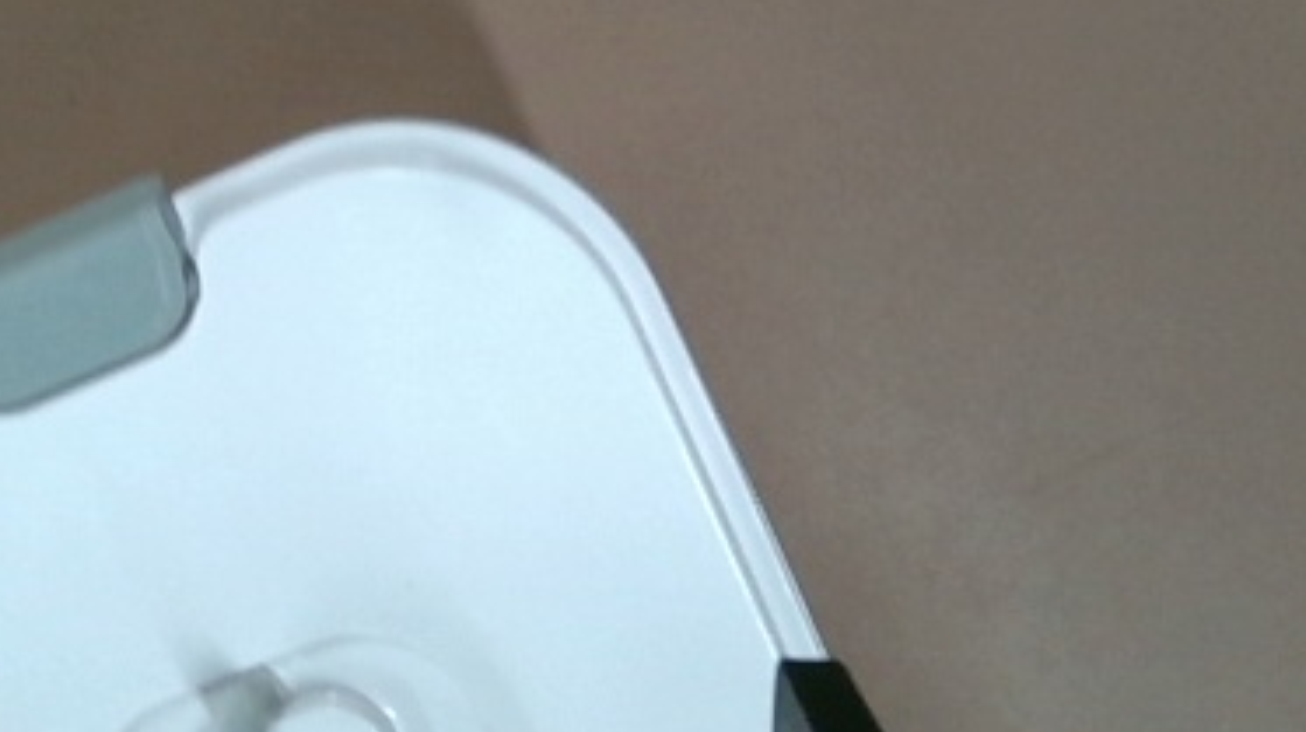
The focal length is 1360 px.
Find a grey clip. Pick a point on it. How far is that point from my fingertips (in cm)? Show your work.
Where the fingertips would meet: pixel (374, 731), depth: about 16.4 cm
Grey clip: pixel (92, 288), depth: about 28.3 cm
Forward = object depth - fingertip depth = 28.3 - 16.4 = 11.9 cm
Right of the fingertips: about -6.6 cm
Down from the fingertips: about -4.7 cm
Distance = sqrt(forward^2 + right^2 + down^2) = sqrt(11.9^2 + (-6.6)^2 + (-4.7)^2) = 14.4 cm
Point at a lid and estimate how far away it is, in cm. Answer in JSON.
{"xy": [372, 607], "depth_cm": 30.1}
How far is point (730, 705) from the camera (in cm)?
30.0
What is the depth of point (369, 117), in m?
0.44
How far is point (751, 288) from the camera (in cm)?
43.8
